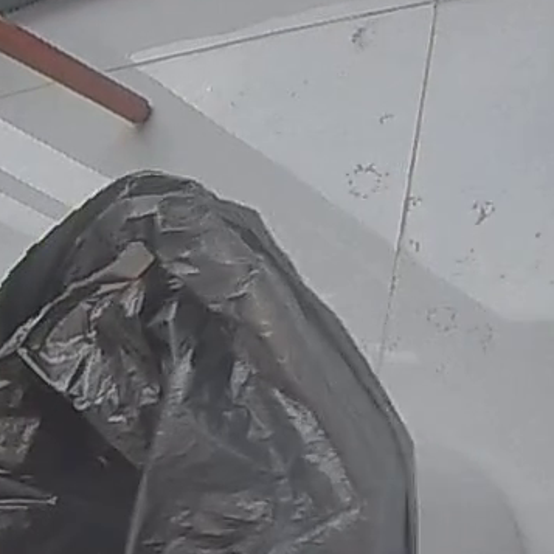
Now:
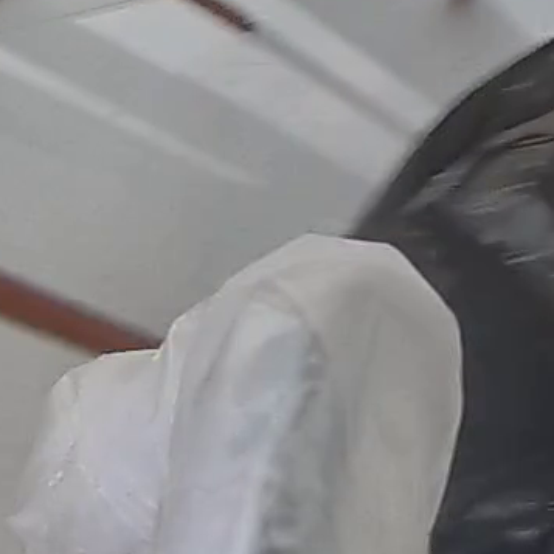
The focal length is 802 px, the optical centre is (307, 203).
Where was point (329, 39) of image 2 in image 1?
[29, 169]
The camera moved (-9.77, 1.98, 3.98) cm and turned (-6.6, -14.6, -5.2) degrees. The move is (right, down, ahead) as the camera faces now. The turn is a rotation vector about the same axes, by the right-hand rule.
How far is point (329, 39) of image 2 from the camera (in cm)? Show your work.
Match in image 1: (29, 169)
Lens distortion: too large to triangulate
Estimated depth ≈ 86.9 cm
